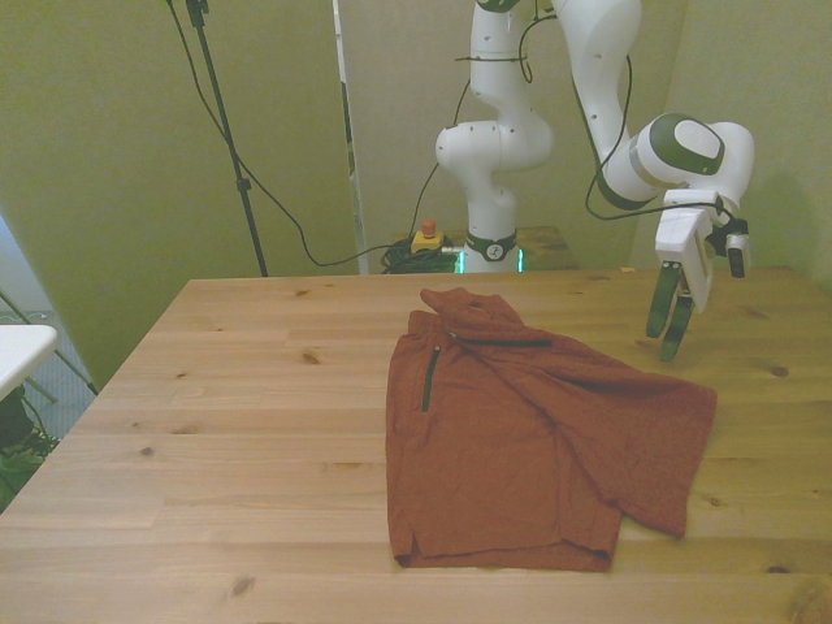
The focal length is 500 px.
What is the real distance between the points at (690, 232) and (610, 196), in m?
0.203
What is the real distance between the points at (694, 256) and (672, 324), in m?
0.108
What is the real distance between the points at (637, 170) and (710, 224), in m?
0.131
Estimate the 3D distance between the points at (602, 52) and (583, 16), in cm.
5.9
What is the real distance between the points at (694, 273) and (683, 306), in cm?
6.5
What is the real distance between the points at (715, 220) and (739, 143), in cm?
13.4
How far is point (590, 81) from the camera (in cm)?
78.4
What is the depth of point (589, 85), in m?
0.788
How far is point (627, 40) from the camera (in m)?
0.740
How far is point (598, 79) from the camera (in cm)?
78.3
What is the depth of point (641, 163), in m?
0.719
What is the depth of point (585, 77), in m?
0.781
